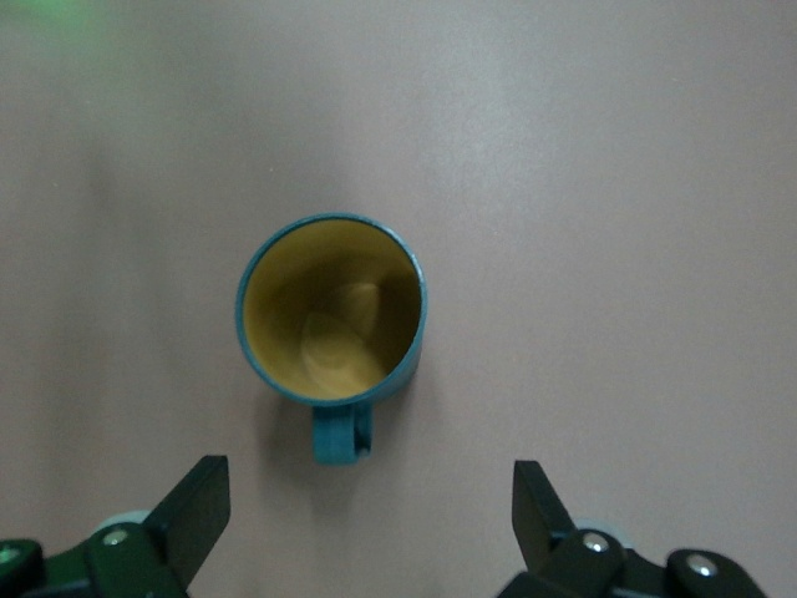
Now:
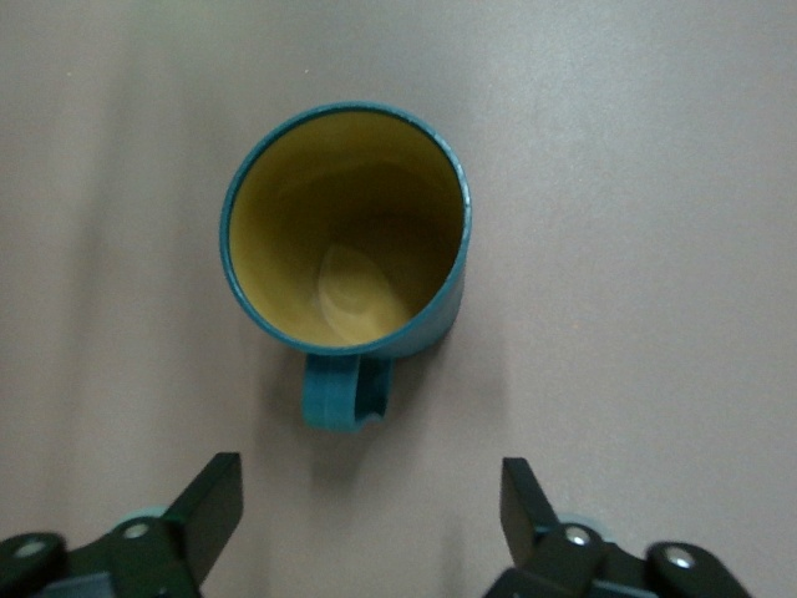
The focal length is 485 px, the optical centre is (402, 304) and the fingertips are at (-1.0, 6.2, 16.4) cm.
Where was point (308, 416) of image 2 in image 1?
[318, 455]
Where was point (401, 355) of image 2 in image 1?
[379, 400]
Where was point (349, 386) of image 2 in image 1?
[348, 428]
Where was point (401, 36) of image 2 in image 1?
[348, 137]
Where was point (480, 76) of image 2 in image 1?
[415, 165]
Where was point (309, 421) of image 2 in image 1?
[319, 459]
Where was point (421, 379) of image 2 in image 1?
[396, 417]
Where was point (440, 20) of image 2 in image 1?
[378, 122]
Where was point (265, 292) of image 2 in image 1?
[270, 361]
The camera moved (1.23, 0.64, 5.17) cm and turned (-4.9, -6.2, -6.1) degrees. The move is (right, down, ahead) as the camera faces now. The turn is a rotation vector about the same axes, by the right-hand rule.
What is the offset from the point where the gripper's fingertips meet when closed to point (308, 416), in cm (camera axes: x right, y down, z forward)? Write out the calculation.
Same point in image 1: (318, 455)
Lens distortion: small
Corrected for the turn = (318, 455) rotated by (4.9, 6.2, 6.1) degrees = (360, 402)
Shift in x = 360 − 308 = 52 px
Pixels from centre = 360 − 402 = -42 px
Depth = (focal length × move right − pixels from centre × move ahead) ÷ shift = (485 × 1.23 − (-42) × 5.17) ÷ 52 = (596.55 − (-217.14)) ÷ 52 = 813.69 ÷ 52 = 15.6 cm
Right of the camera = (x − centre x) × depth ÷ focal length = (308 − 402) × 15.6 ÷ 485 = -3.0 cm
Down from the camera = (y − centre y) × depth ÷ focal length = (416 − 304) × 15.6 ÷ 485 = 3.6 cm
Offset = (right, down, depth) − fingertips = (-3.0, 3.6, 15.6) − (-1.0, 6.2, 16.4) = (-2.0, -2.6, -0.8) cm
Between the fingers? no
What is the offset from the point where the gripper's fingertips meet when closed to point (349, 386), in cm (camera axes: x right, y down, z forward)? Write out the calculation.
Same point in image 1: (348, 428)
Lens distortion: small
Corrected for the turn = (348, 428) rotated by (4.9, 6.2, 6.1) degrees = (391, 380)
Shift in x = 391 − 349 = 42 px
Pixels from centre = 391 − 402 = -11 px
Depth = (focal length × move right − pixels from centre × move ahead) ÷ shift = (485 × 1.23 − (-11) × 5.17) ÷ 42 = (596.55 − (-56.87)) ÷ 42 = 653.42 ÷ 42 = 15.6 cm
Right of the camera = (x − centre x) × depth ÷ focal length = (349 − 402) × 15.6 ÷ 485 = -1.7 cm
Down from the camera = (y − centre y) × depth ÷ focal length = (386 − 304) × 15.6 ÷ 485 = 2.6 cm
Offset = (right, down, depth) − fingertips = (-1.7, 2.6, 15.6) − (-1.0, 6.2, 16.4) = (-0.7, -3.6, -0.8) cm
Between the fingers? no
